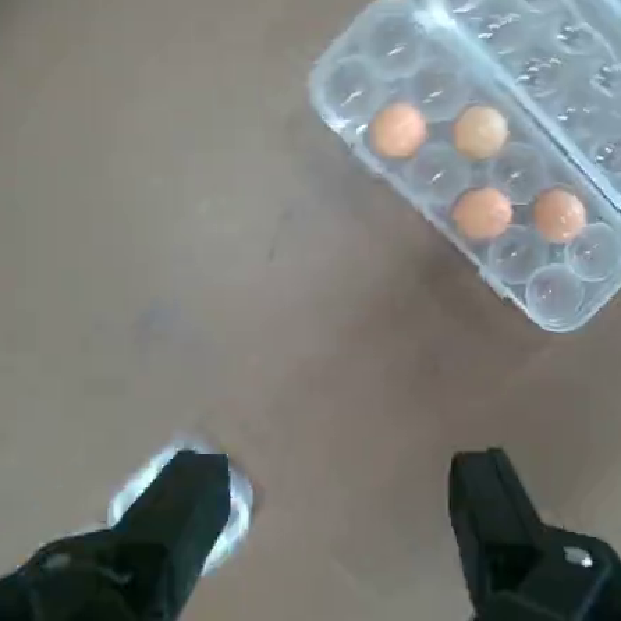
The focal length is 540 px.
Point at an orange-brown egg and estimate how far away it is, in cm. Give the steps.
Location: (398, 130)
Edge pixels: (398, 103), (398, 158)
Size in the image = 158 - 103 = 55 px
Actual size ~ 4.0 cm
Depth = focal length * actual size / size in the image = 540 * 4.0 / 55 = 39.3 cm
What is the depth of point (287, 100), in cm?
44.1
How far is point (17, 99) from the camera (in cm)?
42.9
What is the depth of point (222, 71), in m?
0.43
